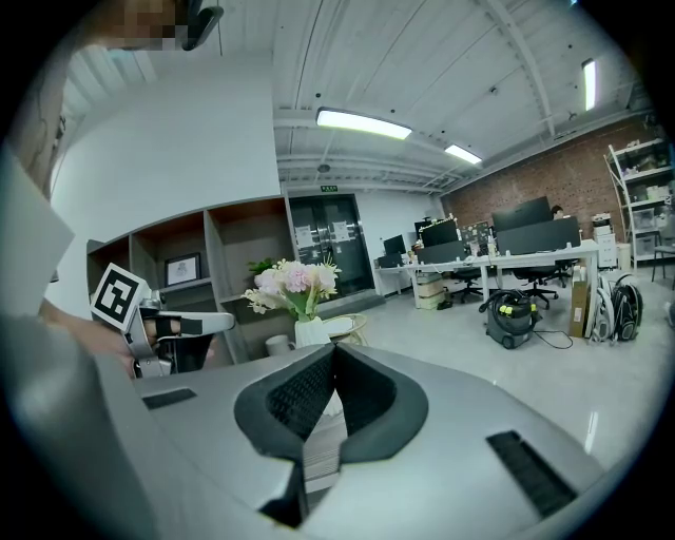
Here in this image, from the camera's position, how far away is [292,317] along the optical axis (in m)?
0.571

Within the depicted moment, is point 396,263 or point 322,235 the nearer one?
point 396,263

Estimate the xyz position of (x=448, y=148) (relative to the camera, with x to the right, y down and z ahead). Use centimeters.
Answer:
(180.5, -194.5, 192.9)

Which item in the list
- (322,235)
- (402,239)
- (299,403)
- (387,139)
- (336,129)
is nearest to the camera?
(299,403)

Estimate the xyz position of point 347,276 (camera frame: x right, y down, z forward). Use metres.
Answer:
(0.206, 0.210, 3.464)

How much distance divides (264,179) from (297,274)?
56.4 centimetres

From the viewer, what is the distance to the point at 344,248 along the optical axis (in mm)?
3464

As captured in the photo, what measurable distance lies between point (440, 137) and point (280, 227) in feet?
10.997

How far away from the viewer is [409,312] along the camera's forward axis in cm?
245.4

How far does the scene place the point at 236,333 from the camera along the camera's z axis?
1.476ft

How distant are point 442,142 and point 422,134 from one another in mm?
582

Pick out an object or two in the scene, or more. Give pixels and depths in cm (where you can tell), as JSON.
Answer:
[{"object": "vacuum cleaner", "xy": [514, 316]}, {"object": "flowers", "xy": [292, 283], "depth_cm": 24.3}]

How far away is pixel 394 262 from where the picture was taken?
2962mm

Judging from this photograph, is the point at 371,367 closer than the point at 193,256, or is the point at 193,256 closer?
the point at 371,367

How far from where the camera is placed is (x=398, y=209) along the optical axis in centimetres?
383.5

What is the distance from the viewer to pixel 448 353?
3.920 feet

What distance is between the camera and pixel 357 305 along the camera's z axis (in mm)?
3151

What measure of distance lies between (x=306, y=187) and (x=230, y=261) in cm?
302.2
